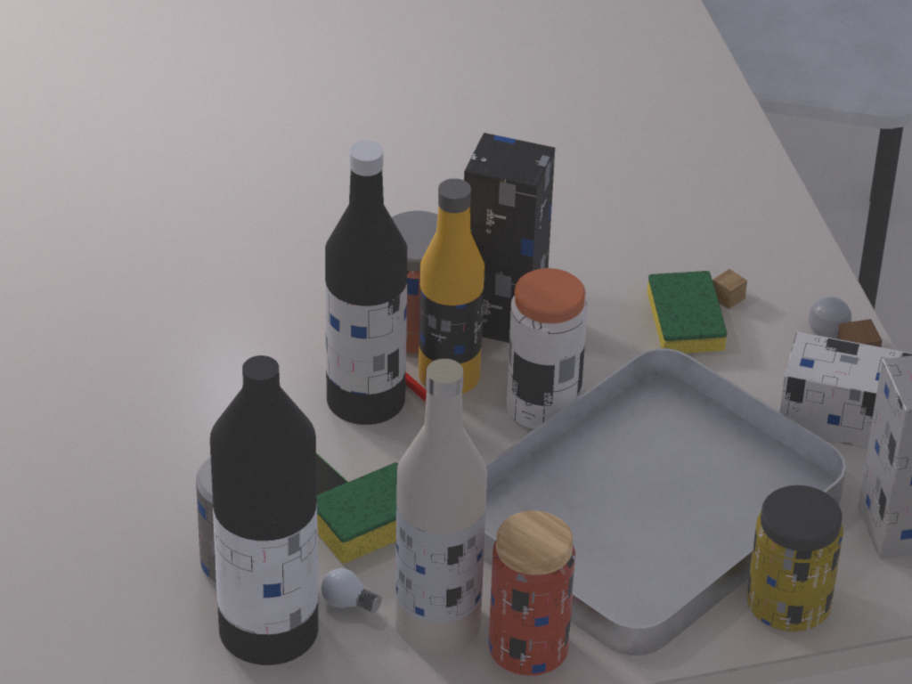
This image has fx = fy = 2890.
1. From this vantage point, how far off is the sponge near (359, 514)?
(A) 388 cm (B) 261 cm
(B)
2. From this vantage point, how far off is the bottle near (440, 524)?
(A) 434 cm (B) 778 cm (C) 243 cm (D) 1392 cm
(C)
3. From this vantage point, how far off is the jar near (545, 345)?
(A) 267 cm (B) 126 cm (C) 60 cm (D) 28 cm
(A)
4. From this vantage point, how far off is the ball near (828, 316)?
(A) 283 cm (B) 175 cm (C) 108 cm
(A)
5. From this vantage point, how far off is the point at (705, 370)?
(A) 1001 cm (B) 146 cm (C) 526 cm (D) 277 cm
(D)
